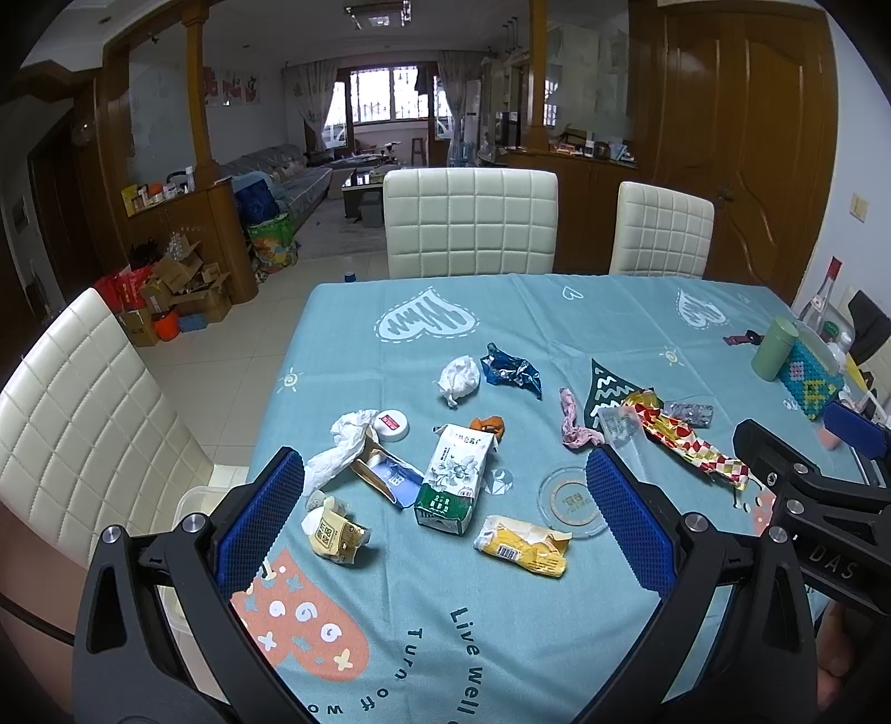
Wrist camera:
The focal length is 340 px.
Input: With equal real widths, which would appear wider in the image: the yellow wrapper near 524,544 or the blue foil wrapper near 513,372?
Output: The yellow wrapper.
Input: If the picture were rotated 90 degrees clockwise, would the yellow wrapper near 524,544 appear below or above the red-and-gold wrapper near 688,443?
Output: Above.
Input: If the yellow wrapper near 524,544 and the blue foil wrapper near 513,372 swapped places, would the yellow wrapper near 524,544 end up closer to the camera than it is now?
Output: No.
